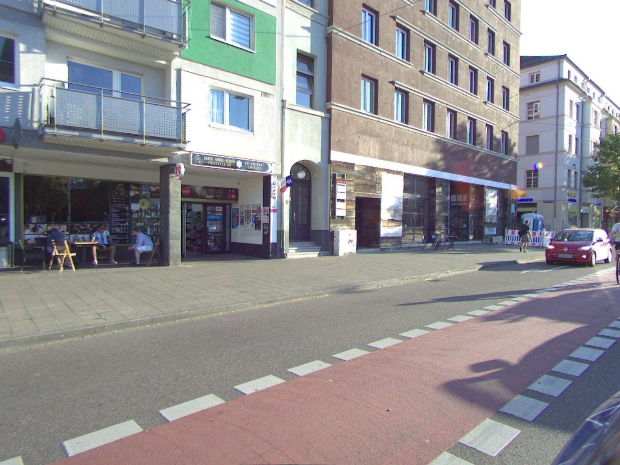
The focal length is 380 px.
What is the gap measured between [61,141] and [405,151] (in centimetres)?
1556

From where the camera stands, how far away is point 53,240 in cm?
1019

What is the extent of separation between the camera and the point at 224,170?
547 inches

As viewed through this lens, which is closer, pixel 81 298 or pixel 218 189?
pixel 81 298

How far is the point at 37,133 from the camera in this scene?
9.30m

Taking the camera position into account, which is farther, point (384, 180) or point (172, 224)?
point (384, 180)

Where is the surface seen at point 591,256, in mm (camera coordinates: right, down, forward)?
(10892, 879, 15511)

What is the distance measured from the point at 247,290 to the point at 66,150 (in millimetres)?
6174

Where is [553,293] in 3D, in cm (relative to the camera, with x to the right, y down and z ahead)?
(539, 131, 885)

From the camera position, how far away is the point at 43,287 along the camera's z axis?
792cm

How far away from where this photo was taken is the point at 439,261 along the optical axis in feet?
48.5

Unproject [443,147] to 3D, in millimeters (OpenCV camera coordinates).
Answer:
(7651, -4736, 22583)

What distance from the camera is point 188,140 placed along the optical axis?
472 inches

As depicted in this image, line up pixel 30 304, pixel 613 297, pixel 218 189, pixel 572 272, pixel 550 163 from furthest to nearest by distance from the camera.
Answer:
pixel 550 163 → pixel 218 189 → pixel 572 272 → pixel 613 297 → pixel 30 304

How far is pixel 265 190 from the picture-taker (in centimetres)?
1465

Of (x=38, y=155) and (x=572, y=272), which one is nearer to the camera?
(x=38, y=155)

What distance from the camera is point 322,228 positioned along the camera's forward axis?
16459 mm

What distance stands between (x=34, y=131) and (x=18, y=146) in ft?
1.77

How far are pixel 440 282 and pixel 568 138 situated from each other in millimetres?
36793

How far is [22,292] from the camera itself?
24.1 ft

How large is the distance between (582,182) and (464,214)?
24.9 meters

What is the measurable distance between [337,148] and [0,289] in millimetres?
12635

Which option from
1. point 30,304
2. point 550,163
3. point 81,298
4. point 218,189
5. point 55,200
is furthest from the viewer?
point 550,163
